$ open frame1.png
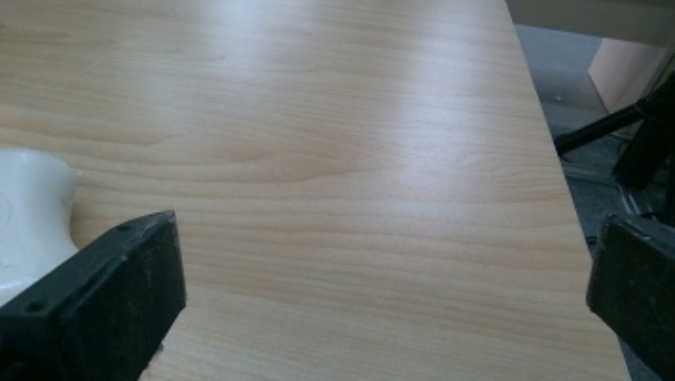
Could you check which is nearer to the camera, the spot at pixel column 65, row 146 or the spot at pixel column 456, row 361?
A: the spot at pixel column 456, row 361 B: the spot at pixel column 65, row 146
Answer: A
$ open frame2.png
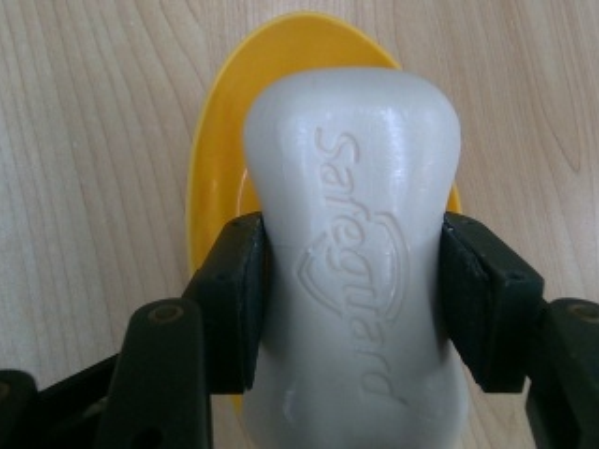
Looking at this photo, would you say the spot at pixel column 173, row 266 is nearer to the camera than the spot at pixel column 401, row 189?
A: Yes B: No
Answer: B
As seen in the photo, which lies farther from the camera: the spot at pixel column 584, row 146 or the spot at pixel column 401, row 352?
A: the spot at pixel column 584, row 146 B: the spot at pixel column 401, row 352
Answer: A
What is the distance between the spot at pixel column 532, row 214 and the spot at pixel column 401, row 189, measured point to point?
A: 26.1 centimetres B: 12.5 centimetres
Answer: B
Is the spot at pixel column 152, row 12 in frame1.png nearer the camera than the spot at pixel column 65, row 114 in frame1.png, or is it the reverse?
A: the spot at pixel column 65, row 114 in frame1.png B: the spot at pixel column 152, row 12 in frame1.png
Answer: A
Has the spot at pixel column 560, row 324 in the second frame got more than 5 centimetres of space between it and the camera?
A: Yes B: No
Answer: A
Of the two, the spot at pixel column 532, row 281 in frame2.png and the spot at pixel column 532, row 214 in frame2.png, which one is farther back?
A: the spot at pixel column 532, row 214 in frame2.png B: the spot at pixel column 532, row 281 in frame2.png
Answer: A
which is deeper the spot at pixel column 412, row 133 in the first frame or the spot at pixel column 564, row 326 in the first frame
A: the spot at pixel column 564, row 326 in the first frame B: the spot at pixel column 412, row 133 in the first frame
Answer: B
